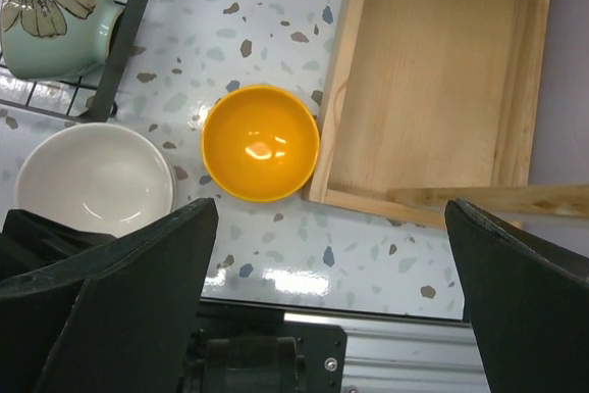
The estimated width of the yellow bowl at (260,142) is 109 mm.
Comparing the white bowl at (97,178) with the wooden tray, the nearer to the camera is the white bowl.
